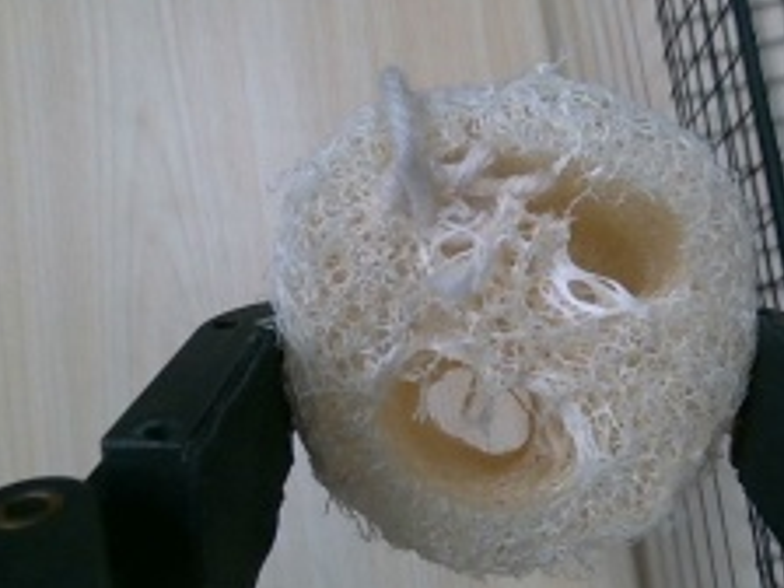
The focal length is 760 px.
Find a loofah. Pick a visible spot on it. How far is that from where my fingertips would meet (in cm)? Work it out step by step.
Where the fingertips would meet: at (499, 341), depth ≈ 11.2 cm
Loofah: at (516, 299), depth ≈ 7.4 cm
Forward = object depth - fingertip depth = 7.4 - 11.2 = -3.8 cm
Right of the fingertips ≈ -0.1 cm
Down from the fingertips ≈ -0.6 cm
Straight-line distance = sqrt(forward^2 + right^2 + down^2) = sqrt((-3.8)^2 + (-0.1)^2 + (-0.6)^2) = 3.8 cm
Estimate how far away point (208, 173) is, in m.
0.255
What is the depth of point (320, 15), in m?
0.257
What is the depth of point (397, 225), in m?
0.073
